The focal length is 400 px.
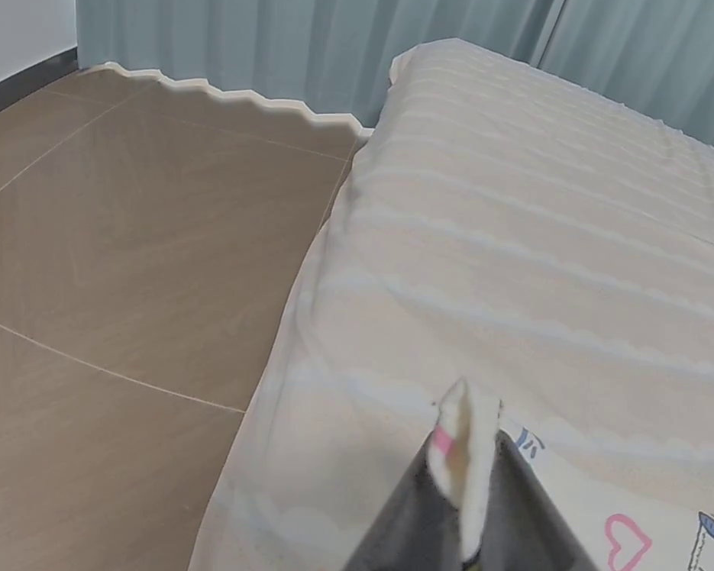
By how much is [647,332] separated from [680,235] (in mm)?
223

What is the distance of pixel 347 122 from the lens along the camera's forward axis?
133.6cm

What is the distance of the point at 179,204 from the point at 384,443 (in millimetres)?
890

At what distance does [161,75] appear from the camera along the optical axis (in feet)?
4.372

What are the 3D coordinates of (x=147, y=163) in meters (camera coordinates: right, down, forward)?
(-0.570, -0.300, 1.008)

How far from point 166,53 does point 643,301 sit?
63.44 inches

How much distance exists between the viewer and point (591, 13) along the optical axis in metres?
0.853

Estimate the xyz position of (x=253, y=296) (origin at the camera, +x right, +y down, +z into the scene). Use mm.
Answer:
(-201, 23, 785)

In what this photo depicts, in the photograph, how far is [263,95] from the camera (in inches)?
52.66

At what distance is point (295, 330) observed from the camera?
0.890 ft

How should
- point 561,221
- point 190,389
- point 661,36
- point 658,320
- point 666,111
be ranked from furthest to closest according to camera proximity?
point 666,111 → point 661,36 → point 190,389 → point 561,221 → point 658,320

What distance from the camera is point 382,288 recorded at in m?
0.262

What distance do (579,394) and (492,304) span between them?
0.083m

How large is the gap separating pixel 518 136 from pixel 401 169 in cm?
22.5

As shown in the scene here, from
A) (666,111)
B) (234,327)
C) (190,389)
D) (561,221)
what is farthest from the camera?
(666,111)

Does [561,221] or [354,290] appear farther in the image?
[561,221]

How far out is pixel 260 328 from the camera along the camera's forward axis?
73.6cm

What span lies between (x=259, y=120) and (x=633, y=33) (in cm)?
125.7

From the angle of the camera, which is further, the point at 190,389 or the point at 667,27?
the point at 667,27

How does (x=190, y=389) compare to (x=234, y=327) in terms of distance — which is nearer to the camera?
(x=190, y=389)

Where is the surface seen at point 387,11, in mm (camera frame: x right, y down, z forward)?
(53, -825, 1036)

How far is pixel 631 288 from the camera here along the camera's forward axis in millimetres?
290

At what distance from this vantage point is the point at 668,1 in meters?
0.745
